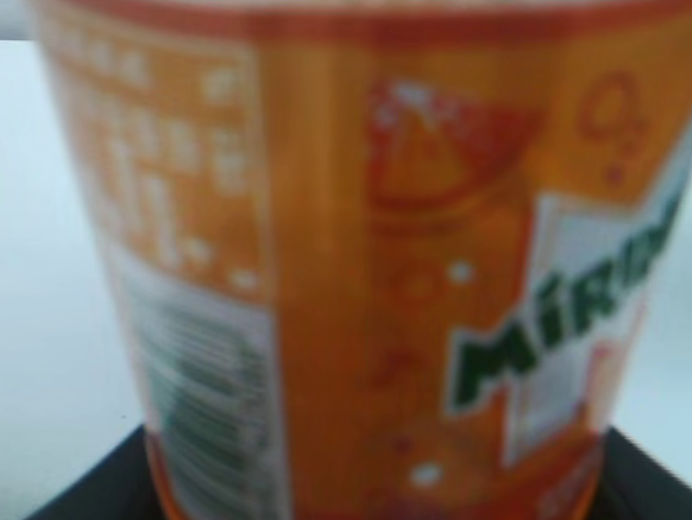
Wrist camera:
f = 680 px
> The point at (49,395) is how far from the point at (24,198)? [centimeters]
They're about 14.4 centimetres apart.
> The point at (671,356) is how far from the point at (670,337)? [centimeters]
They're about 1.0 centimetres apart.
> The point at (99,362) is how far from the point at (38,292)? [centimeters]
They're about 5.5 centimetres apart.
> Which lies at a shorter distance from the camera: the point at (99,362) or the point at (24,198)?
the point at (99,362)
